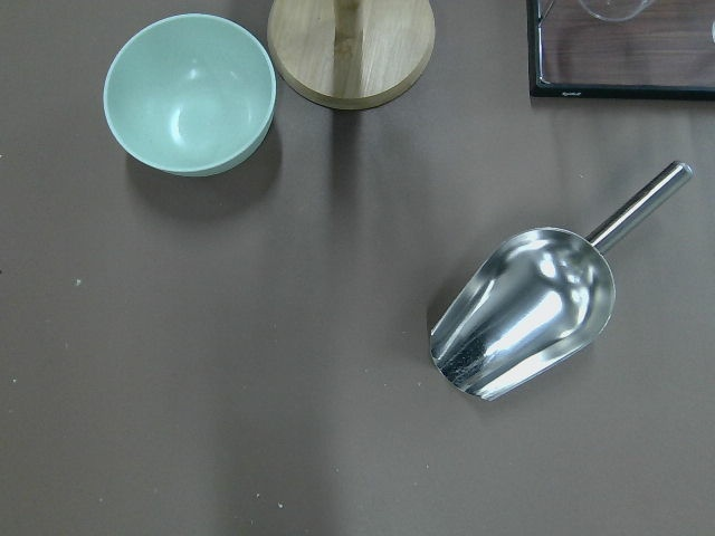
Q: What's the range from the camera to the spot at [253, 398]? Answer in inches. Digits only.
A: 16.4
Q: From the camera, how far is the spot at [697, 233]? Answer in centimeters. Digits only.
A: 43.9
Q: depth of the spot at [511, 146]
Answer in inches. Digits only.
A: 17.9
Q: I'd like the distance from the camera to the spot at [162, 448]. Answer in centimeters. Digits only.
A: 41.1
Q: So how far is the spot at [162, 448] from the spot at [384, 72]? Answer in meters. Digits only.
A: 0.366
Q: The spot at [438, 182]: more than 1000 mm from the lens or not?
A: No.
